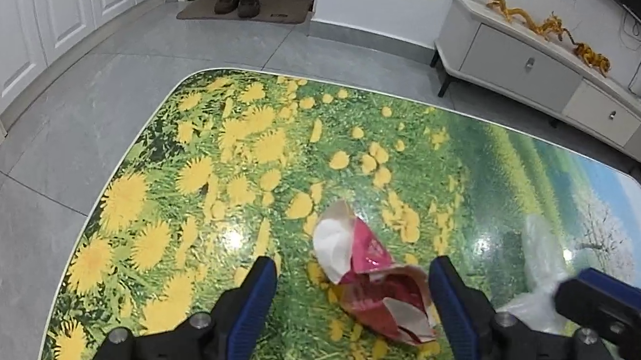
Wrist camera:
Is the breadth of the red-and-white wrapper located at column 386, row 295 smaller than 7 centimetres? Answer yes or no.
Answer: Yes
